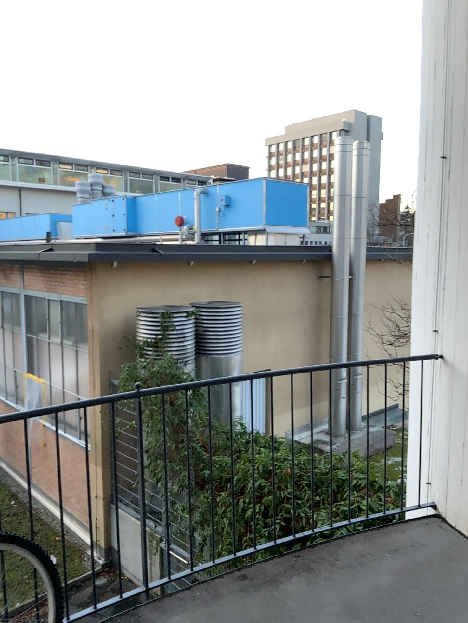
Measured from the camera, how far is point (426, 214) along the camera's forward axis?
3.39 metres

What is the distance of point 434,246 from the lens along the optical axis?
3.31m

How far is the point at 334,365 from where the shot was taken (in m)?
2.96

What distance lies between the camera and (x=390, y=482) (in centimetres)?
319

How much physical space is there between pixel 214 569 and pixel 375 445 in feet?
3.89

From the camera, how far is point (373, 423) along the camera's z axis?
3.16 metres

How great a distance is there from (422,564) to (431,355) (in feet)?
3.98

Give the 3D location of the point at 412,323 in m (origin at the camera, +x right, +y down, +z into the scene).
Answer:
(1.21, 0.13, 3.54)

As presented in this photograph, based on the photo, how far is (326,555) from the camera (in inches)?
111

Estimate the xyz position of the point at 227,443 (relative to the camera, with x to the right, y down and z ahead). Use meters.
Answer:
(-0.03, 0.72, 2.72)

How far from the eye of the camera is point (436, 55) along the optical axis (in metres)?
3.20

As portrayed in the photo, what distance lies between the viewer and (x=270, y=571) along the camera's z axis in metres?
2.70

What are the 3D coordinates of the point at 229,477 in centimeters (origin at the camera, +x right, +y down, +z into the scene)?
(-2, 91, 276)

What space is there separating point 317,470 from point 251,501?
44 cm

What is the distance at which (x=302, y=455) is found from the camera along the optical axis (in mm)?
2951
